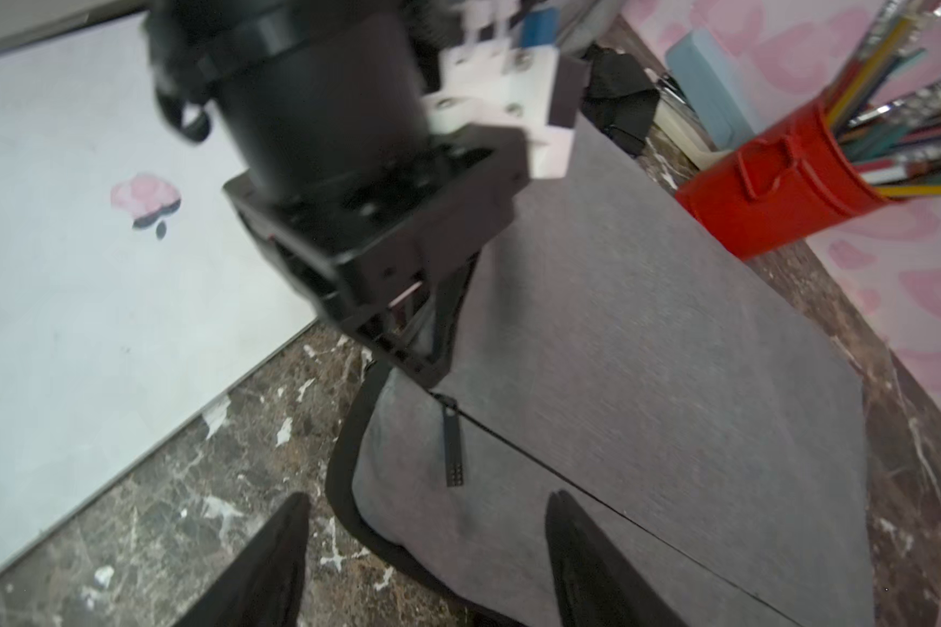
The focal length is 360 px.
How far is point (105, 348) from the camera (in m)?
0.18
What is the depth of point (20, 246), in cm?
18.2
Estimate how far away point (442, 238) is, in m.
0.09
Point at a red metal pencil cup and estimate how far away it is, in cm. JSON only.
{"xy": [785, 188], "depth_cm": 27.6}
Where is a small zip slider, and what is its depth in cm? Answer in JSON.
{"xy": [450, 409], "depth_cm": 18.5}
